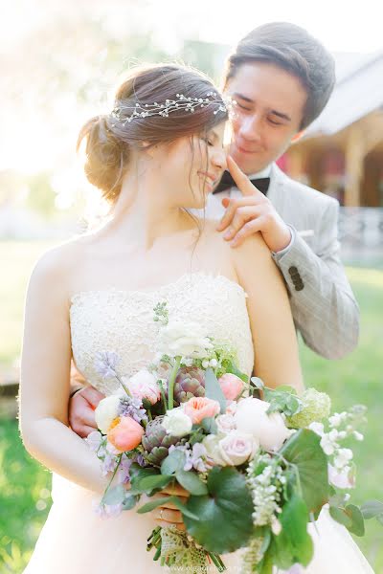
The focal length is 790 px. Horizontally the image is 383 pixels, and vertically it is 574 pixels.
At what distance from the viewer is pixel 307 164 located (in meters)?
24.2

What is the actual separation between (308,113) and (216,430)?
1.91 metres

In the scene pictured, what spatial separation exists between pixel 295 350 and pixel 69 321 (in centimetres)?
81

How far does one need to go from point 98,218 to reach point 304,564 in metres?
1.72

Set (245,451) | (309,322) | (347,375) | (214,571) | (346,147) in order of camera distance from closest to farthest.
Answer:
(245,451)
(214,571)
(309,322)
(347,375)
(346,147)

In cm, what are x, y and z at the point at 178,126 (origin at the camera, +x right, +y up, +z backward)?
(-4, 54, -264)

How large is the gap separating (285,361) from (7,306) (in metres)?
13.5

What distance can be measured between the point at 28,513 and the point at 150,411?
333cm

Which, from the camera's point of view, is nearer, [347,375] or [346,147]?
[347,375]

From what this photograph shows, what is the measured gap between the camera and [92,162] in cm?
293

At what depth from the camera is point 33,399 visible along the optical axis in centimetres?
266

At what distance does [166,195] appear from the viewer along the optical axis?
2781 millimetres

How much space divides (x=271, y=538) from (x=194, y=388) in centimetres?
46

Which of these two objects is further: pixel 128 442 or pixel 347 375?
pixel 347 375

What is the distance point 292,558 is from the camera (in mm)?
1865

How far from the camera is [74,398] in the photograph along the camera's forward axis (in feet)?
9.07

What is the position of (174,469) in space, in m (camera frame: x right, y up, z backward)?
(-0.04, -0.45, -1.94)

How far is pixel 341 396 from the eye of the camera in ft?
26.3

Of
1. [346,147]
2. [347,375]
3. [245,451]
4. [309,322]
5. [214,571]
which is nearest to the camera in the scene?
[245,451]

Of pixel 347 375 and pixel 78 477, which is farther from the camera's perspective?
pixel 347 375

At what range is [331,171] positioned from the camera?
24156 millimetres

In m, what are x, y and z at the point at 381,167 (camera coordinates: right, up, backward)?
(5.79, 3.63, -24.09)

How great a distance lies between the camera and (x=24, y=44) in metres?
7.85
